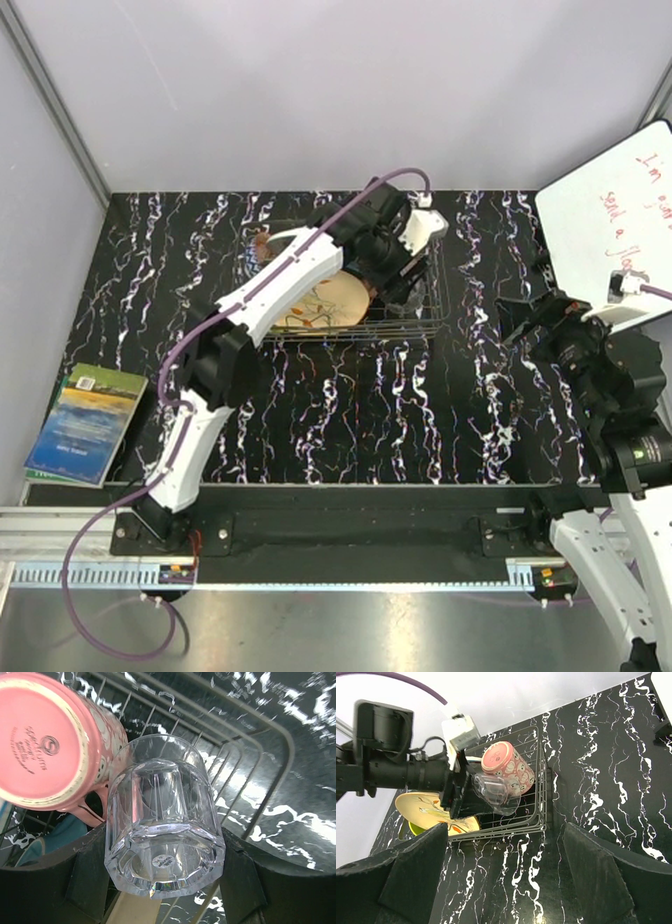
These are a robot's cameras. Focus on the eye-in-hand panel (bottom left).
**Question:** Need depth of point 84,747 from the camera.
**Answer:** ~4.9 inches

**Question:** What is the distance between the camera and the pink mug at 47,740?
**Answer:** ~4.9 inches

**Question:** Which is closer: point 246,734, point 38,761?
**Answer:** point 38,761

